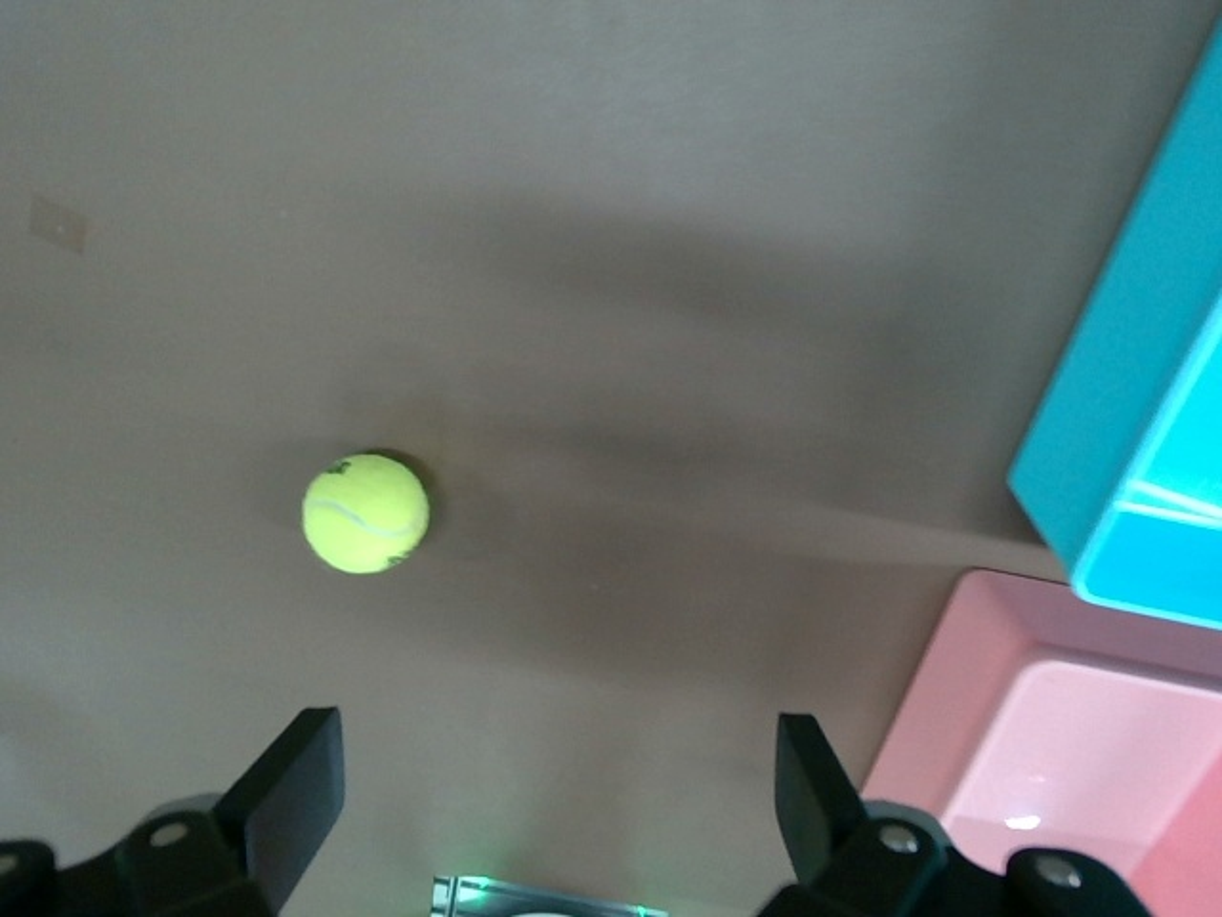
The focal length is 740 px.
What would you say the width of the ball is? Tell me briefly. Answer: The ball has a width of 2.7 inches.
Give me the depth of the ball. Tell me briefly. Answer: From the lens, the ball is about 15.8 inches away.
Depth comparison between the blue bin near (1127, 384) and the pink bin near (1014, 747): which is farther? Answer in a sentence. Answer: In terms of distance to the camera, between the blue bin near (1127, 384) and the pink bin near (1014, 747) the larger belongs to the pink bin.
